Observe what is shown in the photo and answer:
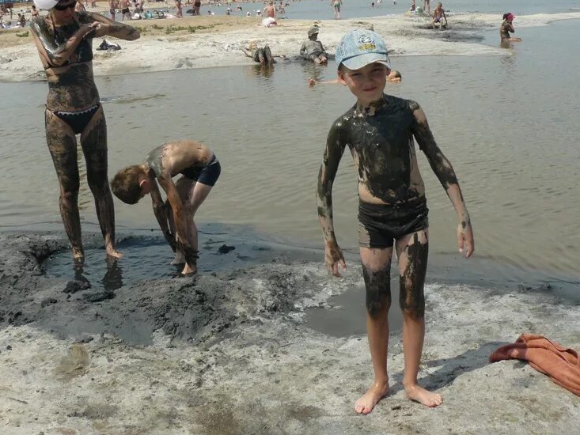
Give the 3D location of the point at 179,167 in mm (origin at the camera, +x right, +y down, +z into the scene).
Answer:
(-864, -393, 5347)

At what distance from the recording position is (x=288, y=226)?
6732mm

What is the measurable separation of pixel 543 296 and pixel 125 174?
318 centimetres

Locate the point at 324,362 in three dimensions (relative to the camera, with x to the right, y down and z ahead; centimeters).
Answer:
(20, 85, 403)

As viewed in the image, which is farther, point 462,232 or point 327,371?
point 327,371

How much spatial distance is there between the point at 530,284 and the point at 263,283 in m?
2.02

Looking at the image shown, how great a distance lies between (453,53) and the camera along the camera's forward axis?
19.2 meters

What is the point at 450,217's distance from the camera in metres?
6.53

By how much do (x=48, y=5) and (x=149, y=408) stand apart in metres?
3.23

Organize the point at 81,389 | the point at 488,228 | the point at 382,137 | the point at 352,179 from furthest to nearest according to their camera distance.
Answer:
the point at 352,179 > the point at 488,228 > the point at 81,389 > the point at 382,137

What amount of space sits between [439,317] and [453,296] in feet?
1.21

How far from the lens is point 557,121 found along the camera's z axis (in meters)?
10.3

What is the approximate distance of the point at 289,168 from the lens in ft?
28.1

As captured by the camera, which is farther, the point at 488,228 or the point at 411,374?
the point at 488,228

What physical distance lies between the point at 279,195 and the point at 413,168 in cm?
439

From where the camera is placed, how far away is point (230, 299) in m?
4.87

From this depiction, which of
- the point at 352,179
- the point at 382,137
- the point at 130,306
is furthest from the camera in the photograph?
the point at 352,179

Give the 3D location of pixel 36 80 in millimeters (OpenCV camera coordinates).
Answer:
(-6743, -3659, 18246)

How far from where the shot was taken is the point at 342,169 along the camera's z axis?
8255 millimetres

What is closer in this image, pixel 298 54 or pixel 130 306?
pixel 130 306

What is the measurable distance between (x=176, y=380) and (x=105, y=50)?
17420 millimetres

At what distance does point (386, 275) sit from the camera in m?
3.33

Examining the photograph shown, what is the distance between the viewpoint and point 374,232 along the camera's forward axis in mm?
3316
